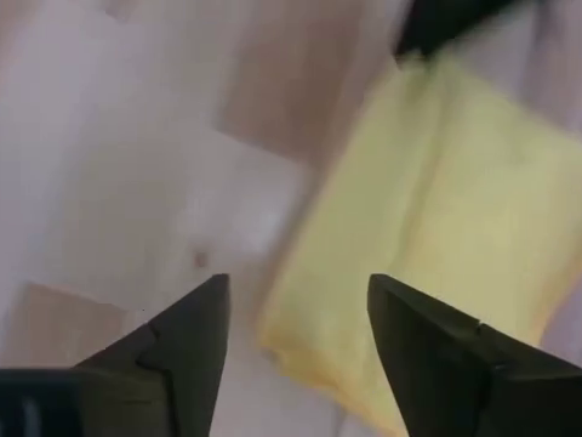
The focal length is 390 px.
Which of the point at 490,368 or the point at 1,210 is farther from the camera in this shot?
the point at 1,210

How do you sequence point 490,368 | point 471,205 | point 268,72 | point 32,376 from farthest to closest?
point 471,205, point 268,72, point 490,368, point 32,376

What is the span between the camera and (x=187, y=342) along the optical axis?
66 mm

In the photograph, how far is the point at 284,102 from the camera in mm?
155

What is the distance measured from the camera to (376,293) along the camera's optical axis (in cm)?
10.1

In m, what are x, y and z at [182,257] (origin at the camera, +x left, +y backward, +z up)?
(0.039, -0.140, -0.014)

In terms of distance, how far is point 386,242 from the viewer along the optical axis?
167 mm

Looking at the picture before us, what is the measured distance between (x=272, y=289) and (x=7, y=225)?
0.094 meters

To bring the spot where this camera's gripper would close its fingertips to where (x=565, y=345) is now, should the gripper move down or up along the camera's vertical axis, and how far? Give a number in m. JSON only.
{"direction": "down", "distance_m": 0.042}

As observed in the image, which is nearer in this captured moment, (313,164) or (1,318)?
(1,318)

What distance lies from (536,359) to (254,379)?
0.106 meters

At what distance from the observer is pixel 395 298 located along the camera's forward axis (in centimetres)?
8.9

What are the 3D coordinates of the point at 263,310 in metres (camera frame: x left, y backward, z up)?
(0.011, -0.150, -0.035)

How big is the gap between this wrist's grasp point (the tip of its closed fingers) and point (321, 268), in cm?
4.9

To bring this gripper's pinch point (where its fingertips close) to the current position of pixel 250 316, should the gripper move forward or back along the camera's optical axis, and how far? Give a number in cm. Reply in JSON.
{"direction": "forward", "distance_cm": 3.8}

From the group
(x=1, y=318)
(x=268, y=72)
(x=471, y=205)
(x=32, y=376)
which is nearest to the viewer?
(x=32, y=376)

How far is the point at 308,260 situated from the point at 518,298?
0.343 feet

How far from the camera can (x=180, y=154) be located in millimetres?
141

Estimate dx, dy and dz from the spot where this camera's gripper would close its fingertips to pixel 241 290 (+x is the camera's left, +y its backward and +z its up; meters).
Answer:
(0.020, -0.038, -0.008)

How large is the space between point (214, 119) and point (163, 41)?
0.033 meters

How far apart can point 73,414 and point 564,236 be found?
22.4 cm

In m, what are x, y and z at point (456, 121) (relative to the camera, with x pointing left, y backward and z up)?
(-0.073, -0.181, 0.043)

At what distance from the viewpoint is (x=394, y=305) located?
8.9 cm

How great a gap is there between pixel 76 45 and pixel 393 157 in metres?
0.128

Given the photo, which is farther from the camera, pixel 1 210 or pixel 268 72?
pixel 268 72

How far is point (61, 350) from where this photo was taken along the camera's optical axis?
12.6 cm

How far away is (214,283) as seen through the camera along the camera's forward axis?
0.096 metres
